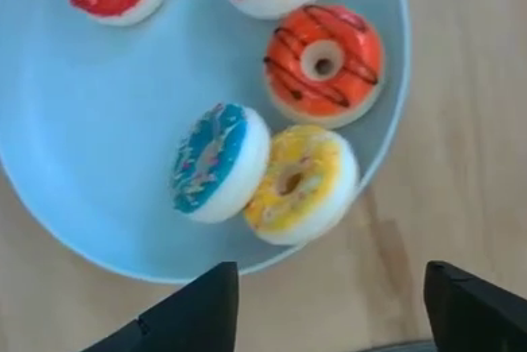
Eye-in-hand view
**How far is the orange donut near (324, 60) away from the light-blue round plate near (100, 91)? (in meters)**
Around 0.107 m, point to point.

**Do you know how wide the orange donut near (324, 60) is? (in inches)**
My estimate is 1.8 in.

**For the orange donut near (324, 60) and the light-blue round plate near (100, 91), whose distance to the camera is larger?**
Looks like the light-blue round plate.

